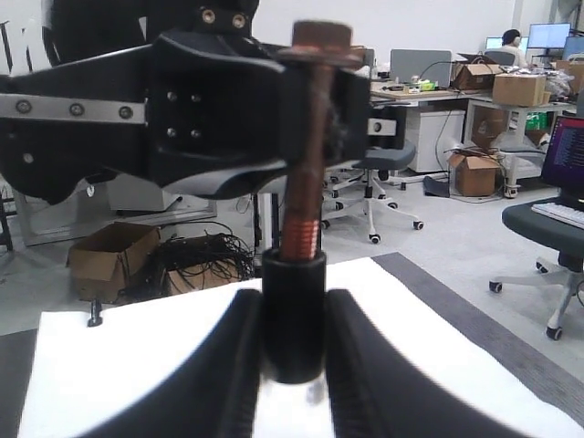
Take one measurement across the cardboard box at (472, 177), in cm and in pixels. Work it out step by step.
True span: about 29.1 cm
Edges: (471, 196), (475, 156)
Span in the image = sqrt((475 - 471)^2 + (196 - 156)^2) = 40 px
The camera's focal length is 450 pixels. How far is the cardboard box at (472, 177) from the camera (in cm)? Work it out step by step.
Depth = focal length * true span / span in the image = 450 * 29.1 / 40 = 327.4 cm
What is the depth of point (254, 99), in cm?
12.1
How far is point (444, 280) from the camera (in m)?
2.190
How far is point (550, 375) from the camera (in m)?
0.592
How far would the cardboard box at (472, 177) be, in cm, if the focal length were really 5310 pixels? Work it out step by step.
Depth = focal length * true span / span in the image = 5310 * 29.1 / 40 = 3863.0 cm
